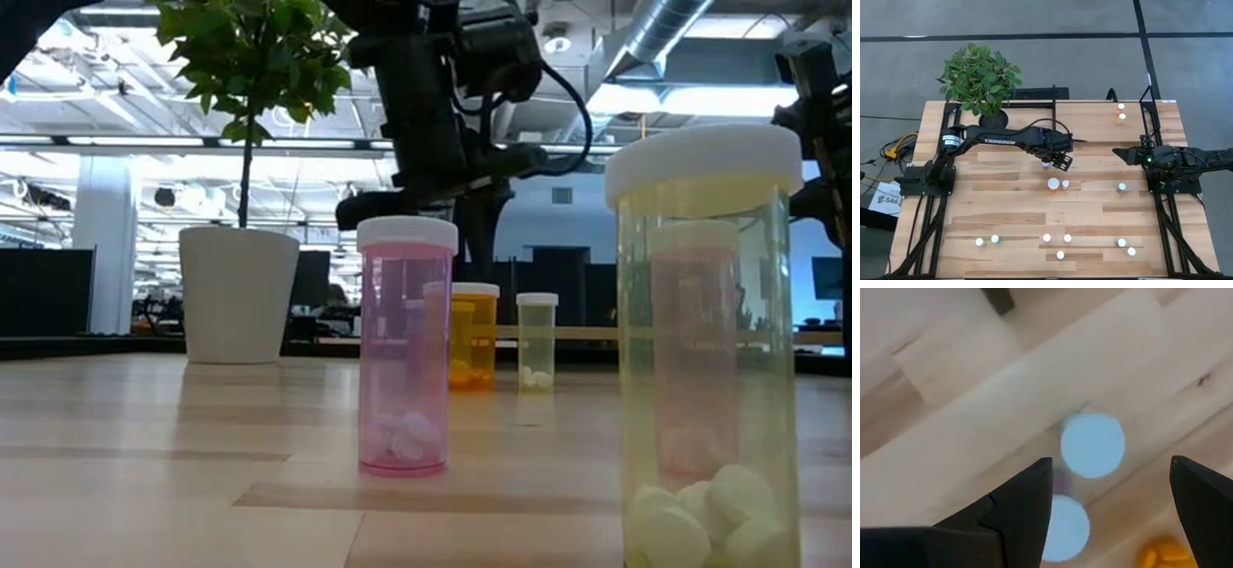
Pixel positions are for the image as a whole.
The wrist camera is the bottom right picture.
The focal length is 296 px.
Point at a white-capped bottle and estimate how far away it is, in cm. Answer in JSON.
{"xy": [1093, 444], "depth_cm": 11.5}
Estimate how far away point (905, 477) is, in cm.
16.6
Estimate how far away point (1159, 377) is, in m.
0.181
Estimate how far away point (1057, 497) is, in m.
0.119
